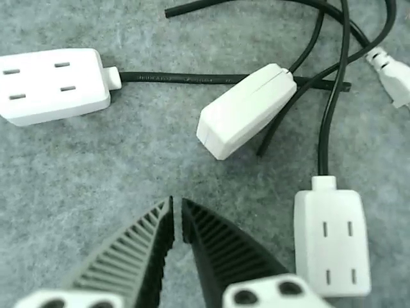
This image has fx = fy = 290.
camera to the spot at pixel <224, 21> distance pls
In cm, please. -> 17.0
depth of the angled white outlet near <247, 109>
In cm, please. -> 13.3
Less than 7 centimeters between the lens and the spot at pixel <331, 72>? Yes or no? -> No.
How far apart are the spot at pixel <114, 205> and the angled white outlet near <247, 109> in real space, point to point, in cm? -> 8.4
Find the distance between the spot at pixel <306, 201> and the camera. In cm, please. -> 14.1
